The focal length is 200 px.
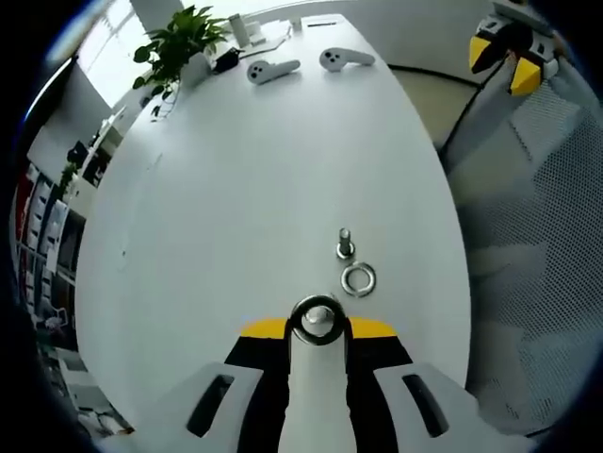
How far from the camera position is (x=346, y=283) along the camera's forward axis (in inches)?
7.81

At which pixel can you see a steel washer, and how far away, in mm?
[358, 279], 200 mm

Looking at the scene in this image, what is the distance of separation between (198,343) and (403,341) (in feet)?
0.816

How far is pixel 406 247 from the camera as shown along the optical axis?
0.203m

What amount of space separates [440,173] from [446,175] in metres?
0.025

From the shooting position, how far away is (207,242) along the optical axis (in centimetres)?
24.7

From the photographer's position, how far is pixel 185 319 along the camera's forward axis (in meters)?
0.212

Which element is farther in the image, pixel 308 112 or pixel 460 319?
pixel 308 112

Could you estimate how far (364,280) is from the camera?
0.199m

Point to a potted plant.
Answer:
(179,42)

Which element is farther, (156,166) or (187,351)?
(156,166)

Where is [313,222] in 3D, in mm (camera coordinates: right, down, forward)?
(-1, -9, 231)

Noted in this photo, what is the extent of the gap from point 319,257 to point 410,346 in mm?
142

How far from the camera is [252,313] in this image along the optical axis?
204 millimetres

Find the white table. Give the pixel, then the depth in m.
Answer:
[236, 208], 0.257 m

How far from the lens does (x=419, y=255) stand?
0.649ft

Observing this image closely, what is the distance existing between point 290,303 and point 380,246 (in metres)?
0.114

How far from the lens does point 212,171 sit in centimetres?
29.5

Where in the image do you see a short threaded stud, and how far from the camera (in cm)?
[345,245], 17.4 cm

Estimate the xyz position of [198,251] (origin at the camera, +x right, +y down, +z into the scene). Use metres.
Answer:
(-0.162, 0.030, 0.244)

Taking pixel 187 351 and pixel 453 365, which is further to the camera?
pixel 187 351
